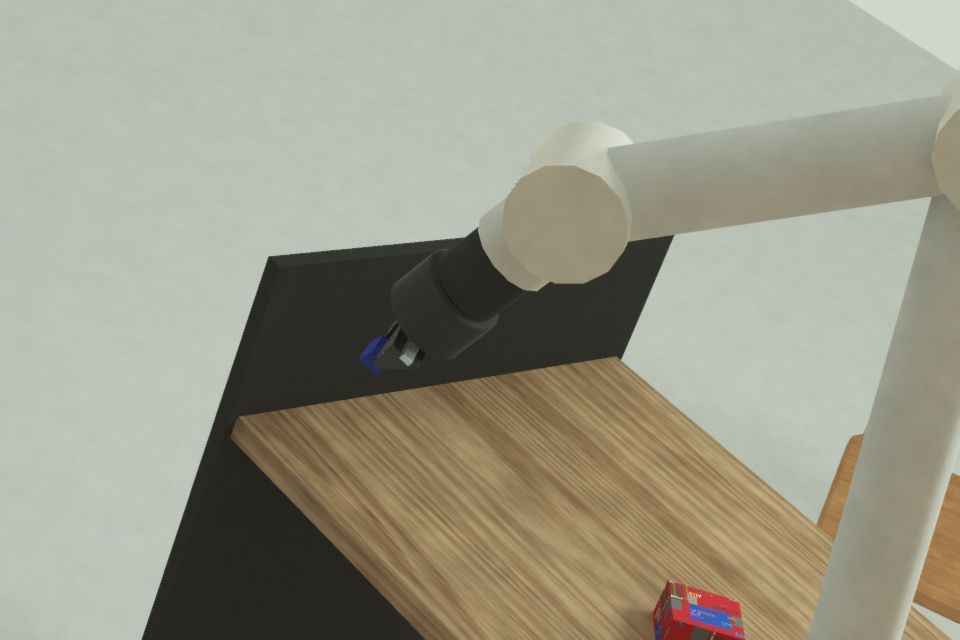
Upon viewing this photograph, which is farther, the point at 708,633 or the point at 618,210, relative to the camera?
the point at 708,633

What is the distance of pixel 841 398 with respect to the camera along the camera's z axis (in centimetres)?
481.9

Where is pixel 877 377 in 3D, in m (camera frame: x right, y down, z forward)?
(0.904, 0.131, 4.975)

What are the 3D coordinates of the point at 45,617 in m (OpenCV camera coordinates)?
(-0.649, 0.445, 3.270)

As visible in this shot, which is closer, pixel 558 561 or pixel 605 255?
pixel 605 255

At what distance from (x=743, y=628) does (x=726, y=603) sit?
0.120 feet

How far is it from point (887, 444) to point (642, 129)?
13.846ft

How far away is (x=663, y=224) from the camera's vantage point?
5.228 feet

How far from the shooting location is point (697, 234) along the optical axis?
5337mm

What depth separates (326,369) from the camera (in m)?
2.260

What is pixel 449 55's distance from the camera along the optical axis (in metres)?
5.815

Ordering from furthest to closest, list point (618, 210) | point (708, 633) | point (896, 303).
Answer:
point (896, 303) > point (708, 633) > point (618, 210)

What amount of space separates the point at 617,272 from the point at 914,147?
978 mm

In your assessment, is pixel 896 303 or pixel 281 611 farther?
pixel 896 303

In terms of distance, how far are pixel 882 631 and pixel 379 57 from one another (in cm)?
407.4

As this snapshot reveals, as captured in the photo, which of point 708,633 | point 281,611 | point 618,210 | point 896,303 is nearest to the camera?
point 618,210

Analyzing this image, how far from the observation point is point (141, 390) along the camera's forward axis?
12.784ft

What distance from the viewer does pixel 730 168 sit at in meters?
1.570

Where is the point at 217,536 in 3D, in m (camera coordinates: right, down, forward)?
(-0.276, 0.228, 2.301)

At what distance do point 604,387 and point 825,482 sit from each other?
2025mm

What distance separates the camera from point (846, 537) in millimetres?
1695

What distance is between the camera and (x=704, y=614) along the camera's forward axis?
2.104 m

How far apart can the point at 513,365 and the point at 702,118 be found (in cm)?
366.6
